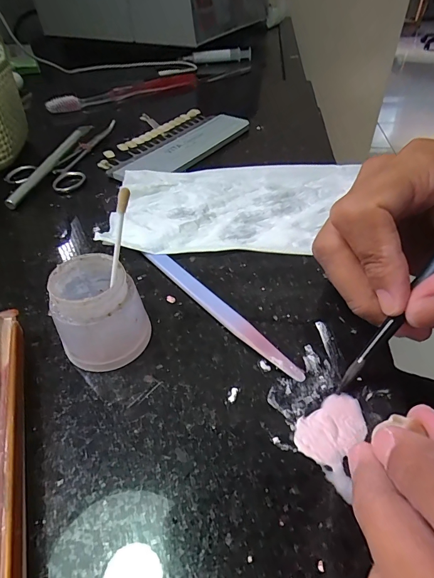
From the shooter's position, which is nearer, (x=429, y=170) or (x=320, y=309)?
(x=429, y=170)

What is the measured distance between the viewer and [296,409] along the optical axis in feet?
0.47

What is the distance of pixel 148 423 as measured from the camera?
140 mm

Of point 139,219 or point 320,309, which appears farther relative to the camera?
point 139,219

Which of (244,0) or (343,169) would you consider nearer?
(343,169)

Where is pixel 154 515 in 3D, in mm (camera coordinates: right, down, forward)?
(-21, 75, 118)

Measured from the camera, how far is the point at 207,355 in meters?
0.16

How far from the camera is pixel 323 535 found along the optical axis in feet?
0.37

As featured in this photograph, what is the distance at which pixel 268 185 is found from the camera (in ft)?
0.86

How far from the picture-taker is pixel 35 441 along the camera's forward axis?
13.6 cm

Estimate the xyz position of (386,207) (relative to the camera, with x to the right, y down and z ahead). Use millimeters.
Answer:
(62, -30, 130)

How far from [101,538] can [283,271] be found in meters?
0.14

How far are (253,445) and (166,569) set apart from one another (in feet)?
0.15

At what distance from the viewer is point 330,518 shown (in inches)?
4.54

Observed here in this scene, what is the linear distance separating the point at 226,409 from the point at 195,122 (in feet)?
0.99

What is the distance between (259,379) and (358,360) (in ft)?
0.14

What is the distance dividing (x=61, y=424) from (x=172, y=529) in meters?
0.06

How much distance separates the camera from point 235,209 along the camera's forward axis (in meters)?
0.25

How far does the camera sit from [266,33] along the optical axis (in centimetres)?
82.0

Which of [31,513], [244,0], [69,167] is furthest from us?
[244,0]

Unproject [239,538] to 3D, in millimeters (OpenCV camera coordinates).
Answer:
(7, 79, 113)

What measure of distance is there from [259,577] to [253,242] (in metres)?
0.16

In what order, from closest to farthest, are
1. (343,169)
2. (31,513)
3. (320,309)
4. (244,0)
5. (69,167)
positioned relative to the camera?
(31,513), (320,309), (343,169), (69,167), (244,0)
